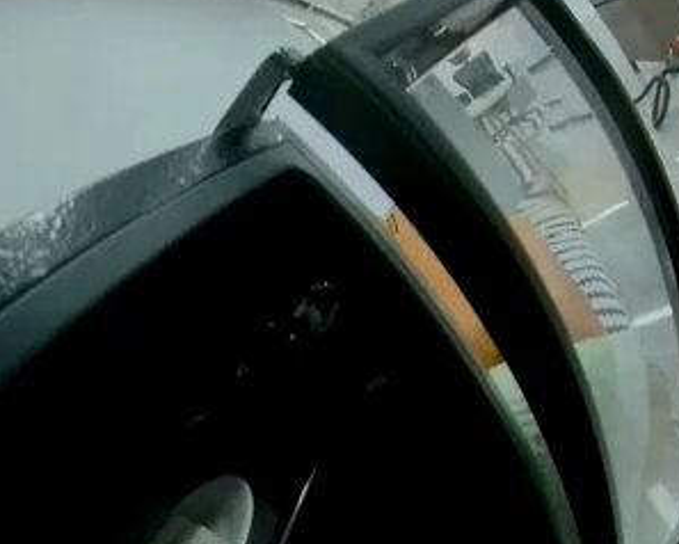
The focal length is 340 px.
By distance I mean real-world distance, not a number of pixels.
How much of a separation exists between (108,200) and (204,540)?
18.9 centimetres

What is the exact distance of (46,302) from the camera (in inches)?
2.62

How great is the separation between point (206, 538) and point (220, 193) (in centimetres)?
19.0

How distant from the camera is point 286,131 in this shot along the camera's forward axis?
0.208 meters

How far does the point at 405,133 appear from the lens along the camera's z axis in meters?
0.190

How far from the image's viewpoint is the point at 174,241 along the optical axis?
0.111 metres

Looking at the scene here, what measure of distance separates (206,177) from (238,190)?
16mm

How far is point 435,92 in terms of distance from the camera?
0.848ft

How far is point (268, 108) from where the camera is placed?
0.197 metres

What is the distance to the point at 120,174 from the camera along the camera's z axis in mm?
108

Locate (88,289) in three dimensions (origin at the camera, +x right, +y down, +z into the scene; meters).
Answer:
(-0.066, 0.001, 0.077)

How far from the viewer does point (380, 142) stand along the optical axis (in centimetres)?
19.6

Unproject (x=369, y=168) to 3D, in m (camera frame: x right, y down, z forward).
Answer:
(0.018, -0.058, 0.206)

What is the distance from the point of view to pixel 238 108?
19.1cm

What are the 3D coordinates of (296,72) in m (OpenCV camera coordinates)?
(-0.017, -0.106, 0.184)
